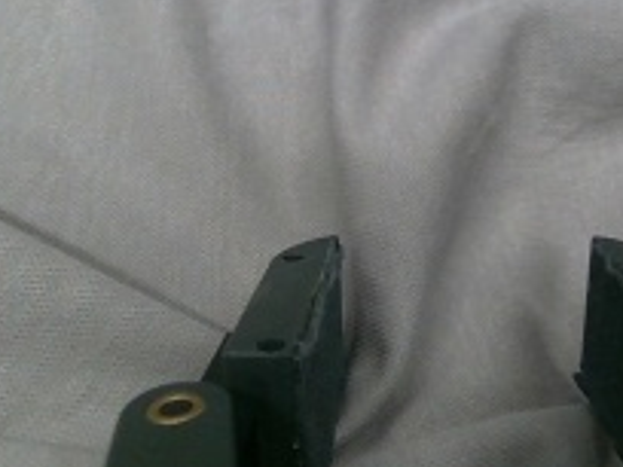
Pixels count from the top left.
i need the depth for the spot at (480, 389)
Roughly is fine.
10 cm
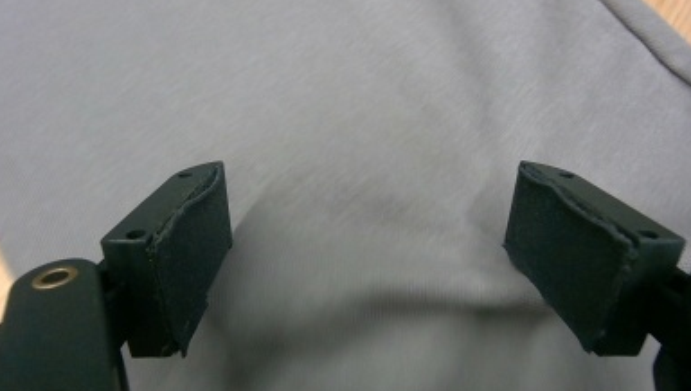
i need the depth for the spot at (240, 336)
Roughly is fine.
13 cm
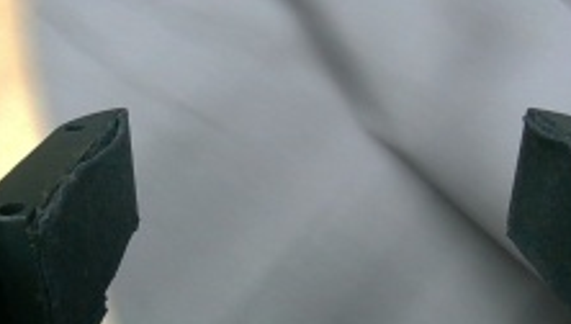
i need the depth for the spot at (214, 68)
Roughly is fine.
18 cm
